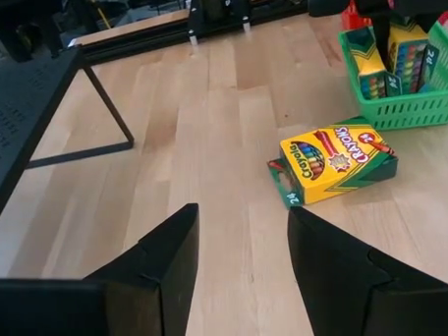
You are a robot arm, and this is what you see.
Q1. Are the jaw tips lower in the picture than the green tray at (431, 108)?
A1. Yes.

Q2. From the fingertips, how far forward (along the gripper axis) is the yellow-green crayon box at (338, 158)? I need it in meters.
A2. Measured along the approach axis, the fingertips are short of the yellow-green crayon box at (338, 158) by 0.212 m.

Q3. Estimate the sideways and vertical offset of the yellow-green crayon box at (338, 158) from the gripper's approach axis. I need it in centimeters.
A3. To line the gripper up with the yellow-green crayon box at (338, 158) in its own frame, it should move 12.0 cm right and 5.3 cm down.

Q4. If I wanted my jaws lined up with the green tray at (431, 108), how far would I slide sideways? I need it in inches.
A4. The horizontal offset in the image from the tool tip to the green tray at (431, 108) is 9.0 in right.

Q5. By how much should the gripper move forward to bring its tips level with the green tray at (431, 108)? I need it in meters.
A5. To be level with the green tray at (431, 108), the gripper must still advance 0.246 m.

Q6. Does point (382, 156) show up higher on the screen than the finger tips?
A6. Yes.

